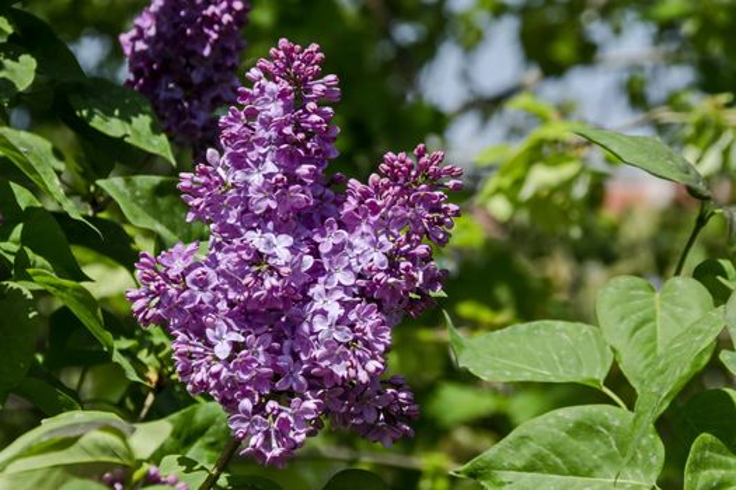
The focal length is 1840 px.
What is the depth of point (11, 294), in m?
0.672
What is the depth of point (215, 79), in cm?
77.8
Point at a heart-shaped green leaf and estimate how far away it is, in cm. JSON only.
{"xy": [536, 353], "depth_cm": 71.5}
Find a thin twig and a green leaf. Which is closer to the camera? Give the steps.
Thin twig: at (693, 235), depth ≈ 75.6 cm
Green leaf: at (675, 373), depth ≈ 61.8 cm
Comparison: 61.8 < 75.6
Answer: green leaf
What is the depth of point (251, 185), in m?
0.639
